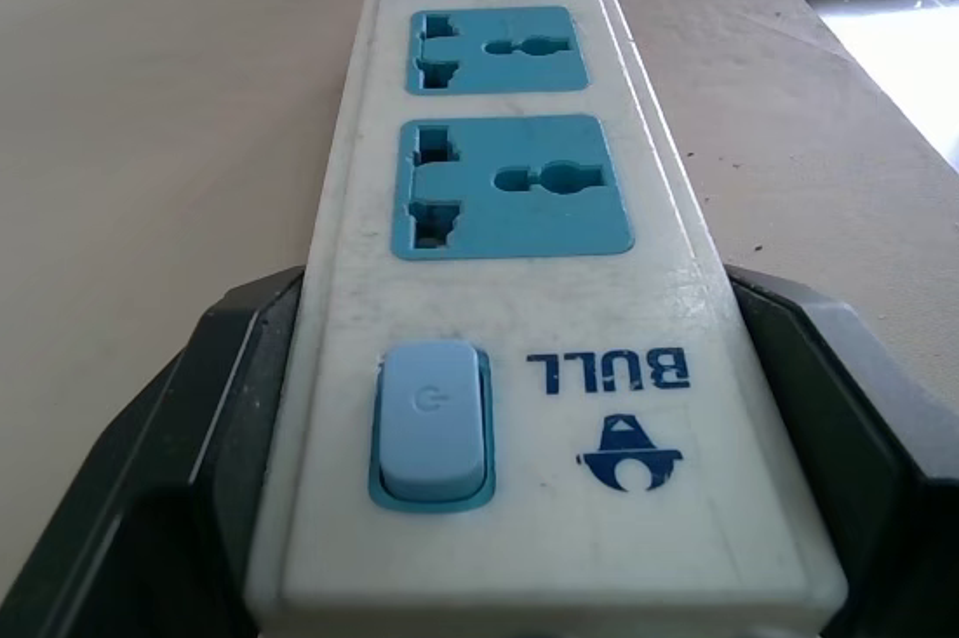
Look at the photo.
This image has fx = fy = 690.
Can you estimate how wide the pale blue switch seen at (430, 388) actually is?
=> 1.1 centimetres
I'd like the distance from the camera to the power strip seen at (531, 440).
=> 7.2 centimetres
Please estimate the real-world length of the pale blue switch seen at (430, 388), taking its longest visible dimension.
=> 1.7 centimetres
